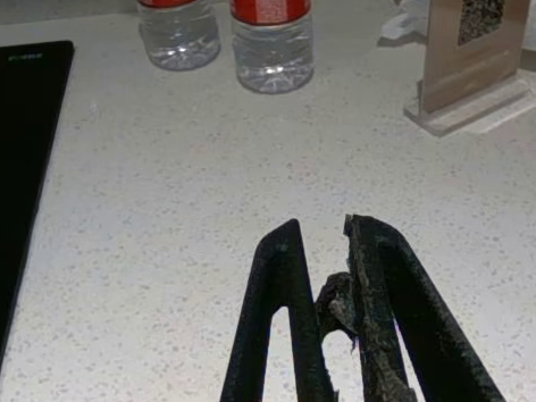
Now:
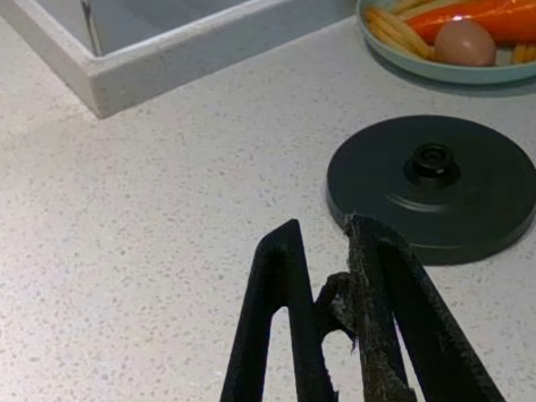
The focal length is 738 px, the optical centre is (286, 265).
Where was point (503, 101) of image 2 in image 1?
[177, 80]
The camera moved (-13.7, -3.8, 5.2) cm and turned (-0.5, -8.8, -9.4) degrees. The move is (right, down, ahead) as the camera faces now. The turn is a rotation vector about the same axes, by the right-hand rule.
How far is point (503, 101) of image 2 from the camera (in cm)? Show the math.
Same point in image 1: (177, 80)
Lens distortion: small
Without the rotation = (177, 80) rotated by (0.5, 8.8, 9.4) degrees = (322, 69)
Shift in x = 322 − 503 = -181 px
Pixels from centre = 322 − 286 = 36 px
Depth = (focal length × move right − pixels from centre × move ahead) / shift = (738 × (-13.7) − 36 × 5.2) / (-181) = (-10110.6 − 187.2) / (-181) = -10297.8 / (-181) = 56.9 cm
